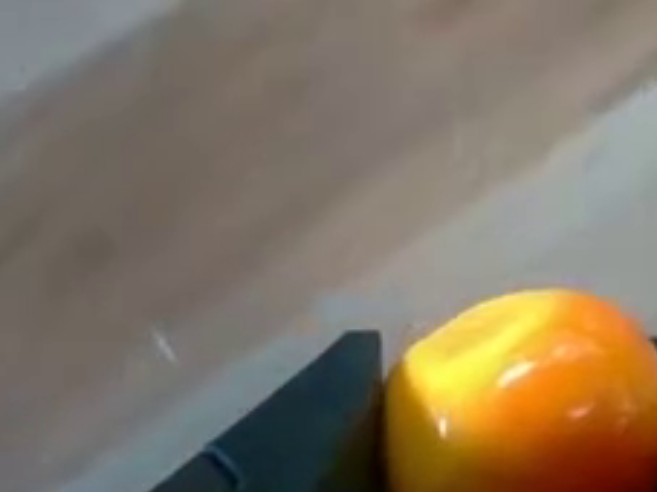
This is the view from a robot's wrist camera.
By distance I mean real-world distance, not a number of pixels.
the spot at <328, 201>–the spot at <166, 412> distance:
1.2in
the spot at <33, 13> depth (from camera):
4.8in
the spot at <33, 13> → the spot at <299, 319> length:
2.1in
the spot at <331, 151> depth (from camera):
4.6in
